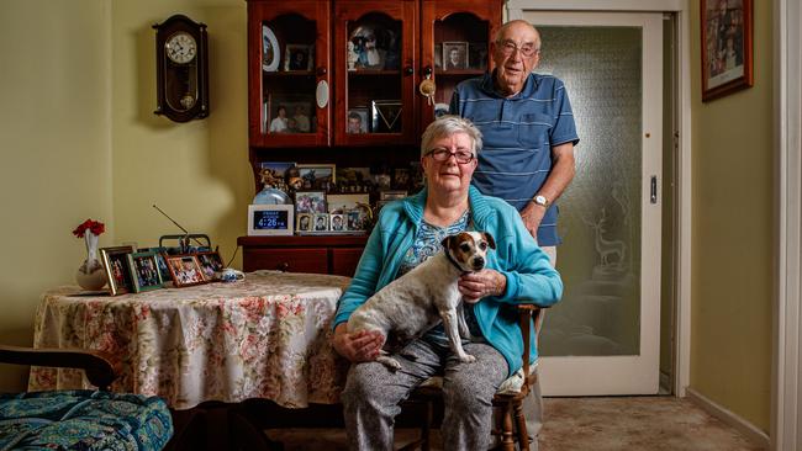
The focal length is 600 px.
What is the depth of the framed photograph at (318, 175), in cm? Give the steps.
Edge pixels: (298, 176), (336, 177)
Real size ≈ 19.2 cm
Apparent size = √((336 − 298)² + (177 − 176)²) = 38 px
Depth = focal length × real size ÷ apparent size = 600 × 19.2 ÷ 38 = 303.2 cm
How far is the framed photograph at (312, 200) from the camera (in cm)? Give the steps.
Edge pixels: (294, 201), (326, 201)
Real size ≈ 16.2 cm
Apparent size = 326 − 294 = 32 px
Depth = focal length × real size ÷ apparent size = 600 × 16.2 ÷ 32 = 303.8 cm
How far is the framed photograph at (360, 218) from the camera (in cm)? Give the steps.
Edge pixels: (358, 202), (358, 231)
Real size ≈ 14.3 cm
Apparent size = 231 − 202 = 29 px
Depth = focal length × real size ÷ apparent size = 600 × 14.3 ÷ 29 = 295.9 cm
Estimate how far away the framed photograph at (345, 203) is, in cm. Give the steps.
Edge pixels: (326, 202), (369, 201)
Real size ≈ 21.9 cm
Apparent size = √((369 − 326)² + (202 − 201)²) = 43 px
Depth = focal length × real size ÷ apparent size = 600 × 21.9 ÷ 43 = 305.6 cm
